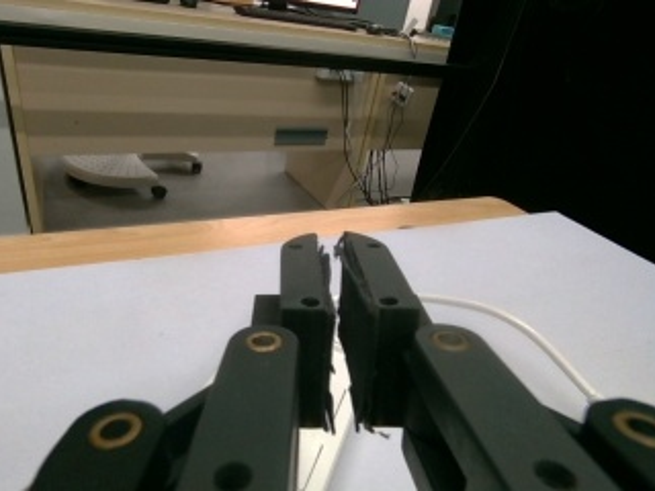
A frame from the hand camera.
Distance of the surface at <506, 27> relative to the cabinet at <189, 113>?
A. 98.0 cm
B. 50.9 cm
A.
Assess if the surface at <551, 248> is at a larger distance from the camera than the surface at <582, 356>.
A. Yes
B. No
A.
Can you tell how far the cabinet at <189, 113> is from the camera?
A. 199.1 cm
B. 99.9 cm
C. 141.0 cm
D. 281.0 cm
C.
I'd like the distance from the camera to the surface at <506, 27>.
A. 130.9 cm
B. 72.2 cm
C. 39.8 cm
A.
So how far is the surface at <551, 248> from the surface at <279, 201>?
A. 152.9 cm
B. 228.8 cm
A.
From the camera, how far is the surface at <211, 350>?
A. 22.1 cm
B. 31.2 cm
B.
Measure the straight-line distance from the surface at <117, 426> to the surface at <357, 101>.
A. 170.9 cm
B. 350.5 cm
A.
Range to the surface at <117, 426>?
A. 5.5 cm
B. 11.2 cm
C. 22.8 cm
A.
